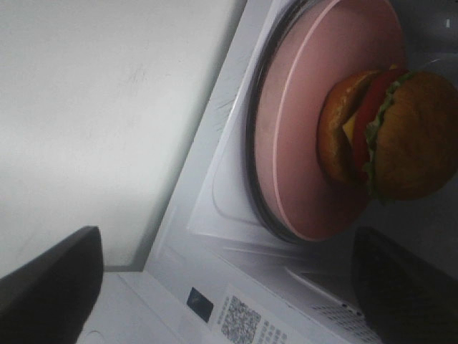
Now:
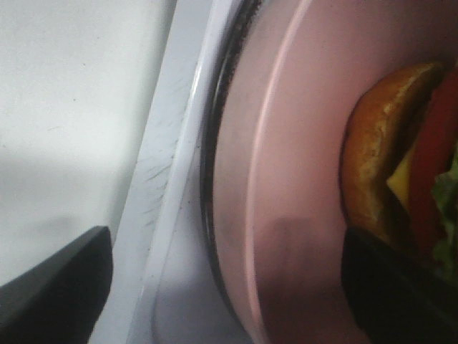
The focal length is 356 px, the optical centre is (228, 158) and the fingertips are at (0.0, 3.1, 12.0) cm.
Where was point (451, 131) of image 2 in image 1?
[377, 101]
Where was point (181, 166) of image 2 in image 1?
[240, 100]
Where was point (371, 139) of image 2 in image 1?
[337, 105]
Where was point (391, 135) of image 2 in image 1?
[348, 104]
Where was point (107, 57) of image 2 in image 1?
[199, 37]
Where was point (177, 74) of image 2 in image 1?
[240, 53]
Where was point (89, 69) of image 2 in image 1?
[190, 45]
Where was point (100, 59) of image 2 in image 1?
[196, 39]
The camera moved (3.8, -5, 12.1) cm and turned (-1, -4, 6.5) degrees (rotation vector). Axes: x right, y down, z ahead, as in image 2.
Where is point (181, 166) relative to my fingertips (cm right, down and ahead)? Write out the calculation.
Match in image 1: (240, 100)
Lens distortion: small
Corrected for the turn = (240, 100) rotated by (1, 4, -6.5) degrees = (258, 91)
Parallax in x = 258 - 181 = 77 px
Pixels from centre = 258 - 228 = 30 px
Depth = (focal length * move right - pixels from centre * move ahead) / parallax = (356 * 3.8 - 30 * 12.1) / 77 = (1352.8 - 363) / 77 = 989.8 / 77 = 12.9 cm
Right of the camera = (x - centre x) * depth / focal length = (181 - 228) * 12.9 / 356 = -1.7 cm
Down from the camera = (y - centre y) * depth / focal length = (166 - 158) * 12.9 / 356 = 0.3 cm
Offset = (right, down, depth) - fingertips = (-1.7, 0.3, 12.9) - (0.0, 3.1, 12.0) = (-1.7, -2.8, 0.9) cm
Between the fingers? no
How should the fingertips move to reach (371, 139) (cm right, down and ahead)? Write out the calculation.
Match in image 1: (337, 105)
Lens distortion: small
Corrected for the turn = (337, 105) rotated by (1, 4, -6.5) degrees = (358, 84)
Parallax in y = 84 - 139 = -55 px
Pixels from centre = 84 - 158 = -74 px
Depth = (focal length * move down - pixels from centre * move ahead) / parallax = (356 * (-5) - (-74) * 12.1) / (-55) = (-1780 - (-895.4)) / (-55) = -884.6 / (-55) = 16.1 cm
Right of the camera = (x - centre x) * depth / focal length = (371 - 228) * 16.1 / 356 = 6.5 cm
Down from the camera = (y - centre y) * depth / focal length = (139 - 158) * 16.1 / 356 = -0.9 cm
Offset = (right, down, depth) - fingertips = (6.5, -0.9, 16.1) - (0.0, 3.1, 12.0) = (6.5, -4.0, 4.1) cm
Between the fingers? no
